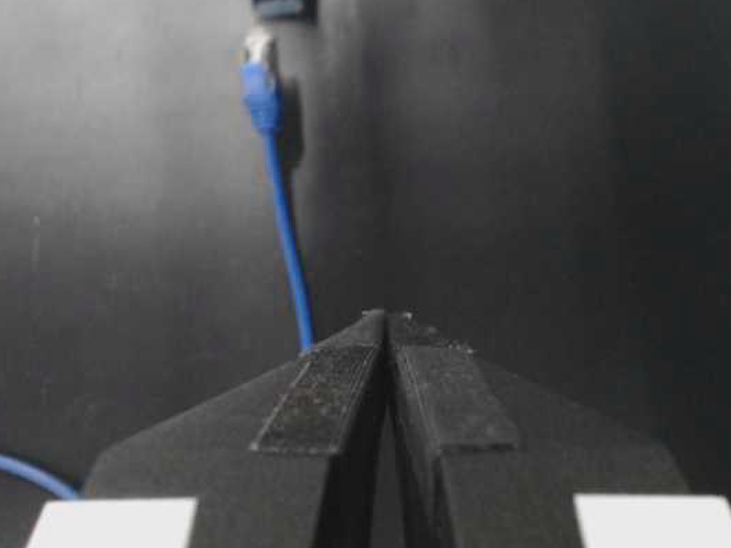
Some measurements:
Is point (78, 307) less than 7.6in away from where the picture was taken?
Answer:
No.
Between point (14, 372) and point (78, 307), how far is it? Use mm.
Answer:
About 32mm.
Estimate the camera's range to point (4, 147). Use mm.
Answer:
About 341mm.
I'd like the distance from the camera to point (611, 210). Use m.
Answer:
About 0.319m.
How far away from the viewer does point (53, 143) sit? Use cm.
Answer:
About 34.0cm.
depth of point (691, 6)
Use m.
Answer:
About 0.334m.
